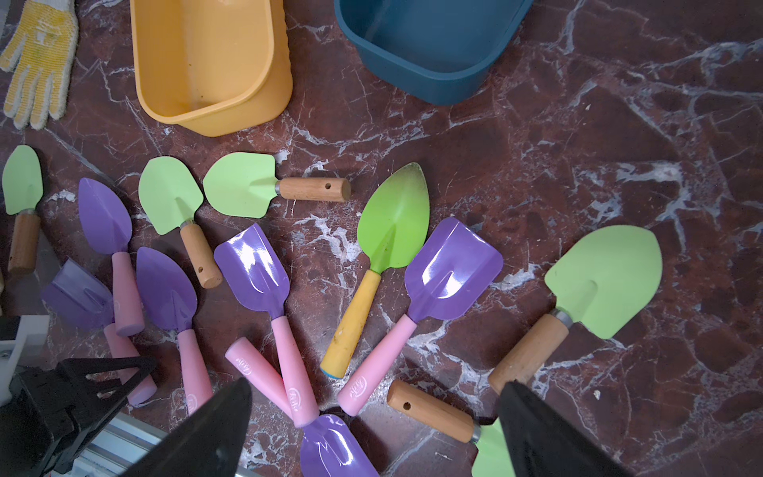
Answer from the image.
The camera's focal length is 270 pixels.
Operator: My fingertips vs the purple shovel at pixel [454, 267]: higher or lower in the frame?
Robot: Lower.
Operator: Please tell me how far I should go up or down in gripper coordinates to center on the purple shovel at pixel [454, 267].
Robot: Down by 0.051 m.
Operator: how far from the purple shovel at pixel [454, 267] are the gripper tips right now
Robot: 0.185 m.
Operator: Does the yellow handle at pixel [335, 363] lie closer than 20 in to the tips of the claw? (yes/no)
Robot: Yes.
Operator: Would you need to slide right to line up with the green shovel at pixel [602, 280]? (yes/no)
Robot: Yes.
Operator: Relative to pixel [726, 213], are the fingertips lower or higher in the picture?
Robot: Lower.
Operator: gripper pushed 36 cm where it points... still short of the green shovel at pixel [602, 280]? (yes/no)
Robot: No.
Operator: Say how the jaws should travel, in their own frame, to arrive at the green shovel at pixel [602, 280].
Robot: Right by 0.210 m, down by 0.054 m, forward by 0.145 m.
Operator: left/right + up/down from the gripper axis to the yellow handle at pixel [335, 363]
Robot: Left by 0.037 m, down by 0.122 m.
